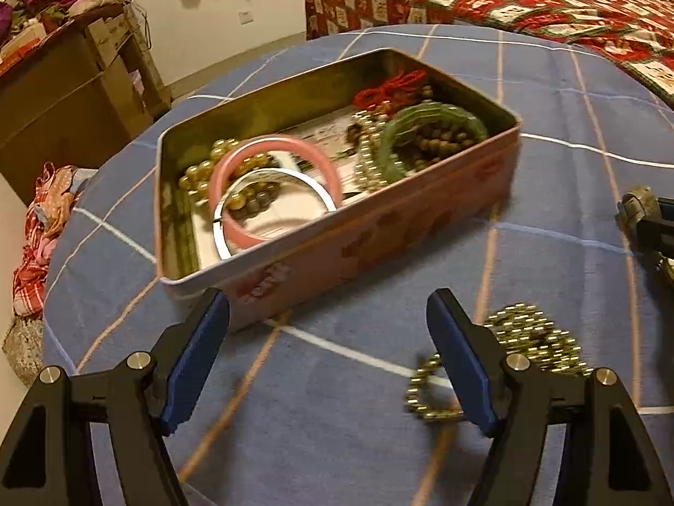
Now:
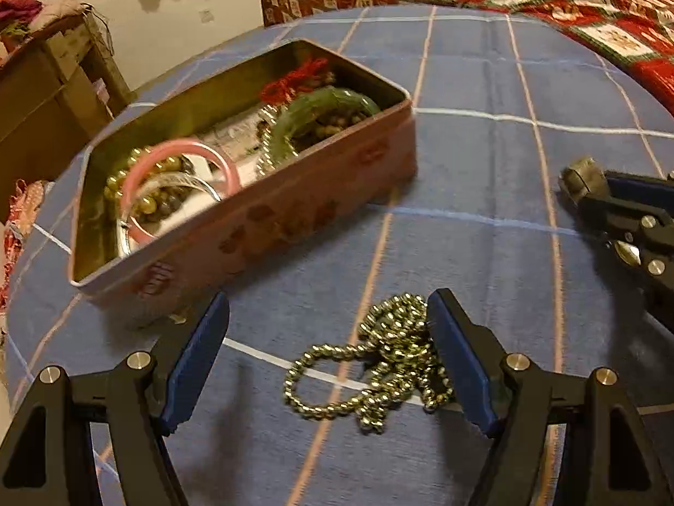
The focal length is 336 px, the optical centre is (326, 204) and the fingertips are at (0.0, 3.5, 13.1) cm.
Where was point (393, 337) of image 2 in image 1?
[512, 342]
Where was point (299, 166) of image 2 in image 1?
[427, 177]
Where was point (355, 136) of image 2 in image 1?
[479, 152]
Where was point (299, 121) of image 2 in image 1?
[400, 130]
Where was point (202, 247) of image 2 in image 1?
[324, 250]
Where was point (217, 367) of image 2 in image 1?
[327, 374]
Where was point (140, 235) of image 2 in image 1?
[234, 232]
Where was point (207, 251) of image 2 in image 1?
[329, 254]
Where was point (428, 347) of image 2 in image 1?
[542, 351]
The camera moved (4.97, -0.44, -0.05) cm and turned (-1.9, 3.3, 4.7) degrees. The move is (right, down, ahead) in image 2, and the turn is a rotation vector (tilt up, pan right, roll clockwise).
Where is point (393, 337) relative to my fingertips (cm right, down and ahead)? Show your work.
Match in image 1: (512, 342)
Lens distortion: too large to triangulate
Estimated depth ~ 12.2 cm
Right of the camera ~ 2.6 cm
Down from the camera ~ 5.2 cm
From the fingertips = (right, down, depth) - fingertips = (2.6, 5.2, 12.2) - (0.0, 3.5, 13.1) = (2.6, 1.7, -0.9) cm
Between the fingers? maybe
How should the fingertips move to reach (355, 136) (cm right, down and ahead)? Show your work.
Match in image 1: (479, 152)
Lens distortion: too large to triangulate
Estimated depth ~ 15.3 cm
Right of the camera = (x - centre x) * depth / focal length = (355 - 326) * 15.3 / 336 = 1.3 cm
Down from the camera = (y - centre y) * depth / focal length = (136 - 204) * 15.3 / 336 = -3.1 cm
From the fingertips = (right, down, depth) - fingertips = (1.3, -3.1, 15.3) - (0.0, 3.5, 13.1) = (1.3, -6.6, 2.2) cm
Between the fingers? no
